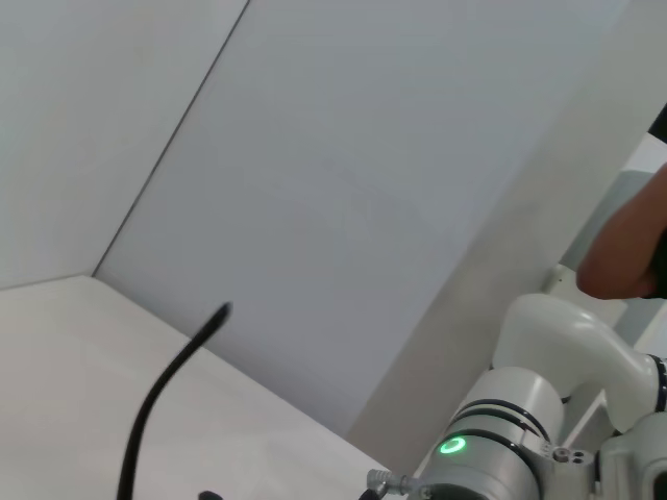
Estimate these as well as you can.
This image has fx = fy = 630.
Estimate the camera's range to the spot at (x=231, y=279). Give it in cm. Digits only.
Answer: 76.0
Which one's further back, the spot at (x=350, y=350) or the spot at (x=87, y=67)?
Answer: spot at (x=350, y=350)
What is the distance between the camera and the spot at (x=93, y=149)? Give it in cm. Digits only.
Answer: 61.6
